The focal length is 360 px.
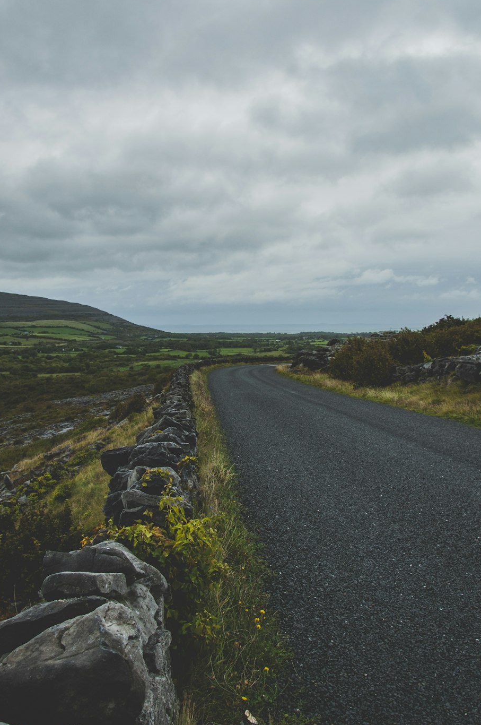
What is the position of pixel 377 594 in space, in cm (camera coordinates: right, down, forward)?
(158, 269, 429)

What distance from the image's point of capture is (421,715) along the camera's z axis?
2887 millimetres

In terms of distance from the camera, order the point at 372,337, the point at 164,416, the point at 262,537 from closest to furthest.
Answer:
1. the point at 262,537
2. the point at 164,416
3. the point at 372,337

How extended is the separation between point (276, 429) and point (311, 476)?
188 inches

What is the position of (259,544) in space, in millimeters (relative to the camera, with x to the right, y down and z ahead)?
(287, 2727, 5519)

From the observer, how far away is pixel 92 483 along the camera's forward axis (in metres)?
11.1

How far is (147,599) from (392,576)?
3.15m

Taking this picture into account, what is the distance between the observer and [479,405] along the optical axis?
13774mm

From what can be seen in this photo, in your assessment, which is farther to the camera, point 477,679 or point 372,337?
point 372,337

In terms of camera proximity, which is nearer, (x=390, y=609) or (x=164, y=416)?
(x=390, y=609)

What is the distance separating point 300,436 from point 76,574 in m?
9.39

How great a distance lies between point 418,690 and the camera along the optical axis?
3093 millimetres

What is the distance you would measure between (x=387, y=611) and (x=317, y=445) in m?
6.58

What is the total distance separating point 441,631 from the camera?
3689 millimetres

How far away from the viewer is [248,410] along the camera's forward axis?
56.0 feet

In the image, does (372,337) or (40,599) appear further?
(372,337)

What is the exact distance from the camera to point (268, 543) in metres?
5.58

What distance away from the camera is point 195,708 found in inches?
117

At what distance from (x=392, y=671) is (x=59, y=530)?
15.0 ft

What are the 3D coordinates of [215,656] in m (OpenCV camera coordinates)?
(-0.23, 2.72, 3.46)

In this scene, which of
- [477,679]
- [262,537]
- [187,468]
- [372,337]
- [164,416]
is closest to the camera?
[477,679]

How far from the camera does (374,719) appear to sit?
9.51 ft

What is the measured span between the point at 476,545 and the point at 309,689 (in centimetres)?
332
